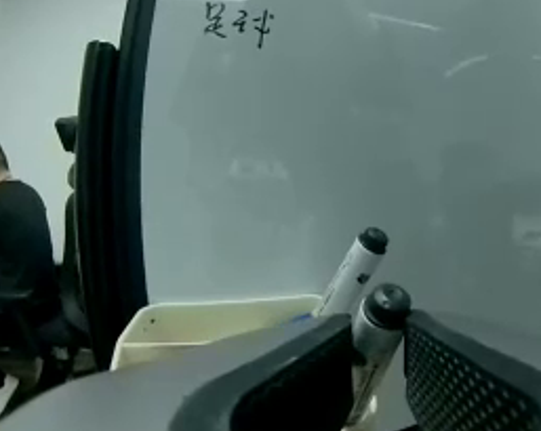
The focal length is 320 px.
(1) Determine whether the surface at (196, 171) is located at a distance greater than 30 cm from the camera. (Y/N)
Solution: N
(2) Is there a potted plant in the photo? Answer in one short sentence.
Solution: No, there is no potted plant in view.
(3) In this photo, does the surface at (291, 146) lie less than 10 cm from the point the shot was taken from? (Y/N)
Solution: N
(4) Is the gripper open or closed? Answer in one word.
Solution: Closed
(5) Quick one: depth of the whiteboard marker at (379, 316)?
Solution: The whiteboard marker at (379, 316) sits about 10 cm away.
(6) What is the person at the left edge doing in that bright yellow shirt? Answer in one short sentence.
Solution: The person's shirt is black, not bright yellow, and they appear to be sitting.
